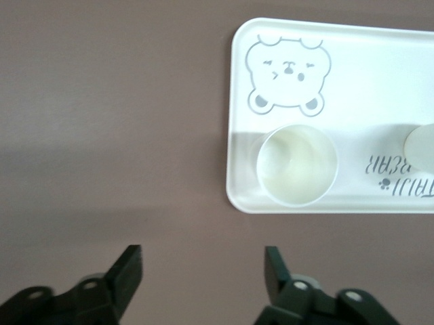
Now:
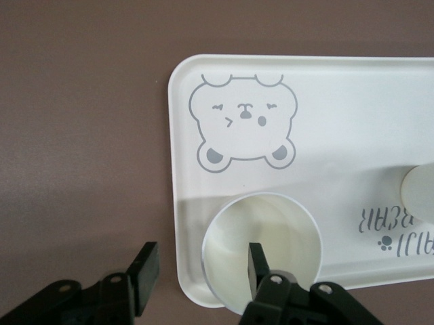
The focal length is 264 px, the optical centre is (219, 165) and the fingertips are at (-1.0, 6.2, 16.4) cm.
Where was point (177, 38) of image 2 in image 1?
[242, 2]
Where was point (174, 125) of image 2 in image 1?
[233, 74]
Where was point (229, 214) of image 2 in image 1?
[269, 147]
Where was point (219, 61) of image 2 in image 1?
[273, 25]
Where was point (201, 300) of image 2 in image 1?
[243, 207]
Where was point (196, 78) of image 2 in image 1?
[253, 37]
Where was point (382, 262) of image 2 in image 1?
[379, 198]
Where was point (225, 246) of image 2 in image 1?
[263, 171]
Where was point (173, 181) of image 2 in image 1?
[229, 117]
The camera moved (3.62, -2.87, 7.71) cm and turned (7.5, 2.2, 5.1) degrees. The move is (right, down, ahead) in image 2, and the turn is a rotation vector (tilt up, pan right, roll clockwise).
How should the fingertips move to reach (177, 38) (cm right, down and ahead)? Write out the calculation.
Match in image 1: (242, 2)
Lens distortion: small
Without the rotation = (242, 2) rotated by (-7.5, -2.2, -5.1) degrees = (219, 46)
Disparity in x = 219 − 177 = 42 px
Pixels from centre = 219 − 219 = 0 px
Depth = (focal length × move right − pixels from centre × move ahead) ÷ disparity = (264 × 3.62 − 0 × 7.71) ÷ 42 = (955.68 − 0) ÷ 42 = 955.68 ÷ 42 = 22.8 cm
Right of the camera = (x − centre x) × depth ÷ focal length = (177 − 219) × 22.8 ÷ 264 = -3.6 cm
Down from the camera = (y − centre y) × depth ÷ focal length = (38 − 165) × 22.8 ÷ 264 = -11.0 cm
Offset = (right, down, depth) − fingertips = (-3.6, -11.0, 22.8) − (-1.0, 6.2, 16.4) = (-2.6, -17.2, 6.4) cm
Between the fingers? no
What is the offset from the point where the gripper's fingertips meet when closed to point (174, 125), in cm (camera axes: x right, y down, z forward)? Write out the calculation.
Match in image 1: (233, 74)
Lens distortion: small
Without the rotation = (233, 74) rotated by (-7.5, -2.2, -5.1) degrees = (216, 111)
Disparity in x = 216 − 174 = 42 px
Pixels from centre = 216 − 219 = -3 px
Depth = (focal length × move right − pixels from centre × move ahead) ÷ disparity = (264 × 3.62 − (-3) × 7.71) ÷ 42 = (955.68 − (-23.13)) ÷ 42 = 978.81 ÷ 42 = 23.3 cm
Right of the camera = (x − centre x) × depth ÷ focal length = (174 − 219) × 23.3 ÷ 264 = -4.0 cm
Down from the camera = (y − centre y) × depth ÷ focal length = (125 − 165) × 23.3 ÷ 264 = -3.5 cm
Offset = (right, down, depth) − fingertips = (-4.0, -3.5, 23.3) − (-1.0, 6.2, 16.4) = (-3.0, -9.7, 6.9) cm
Between the fingers? no
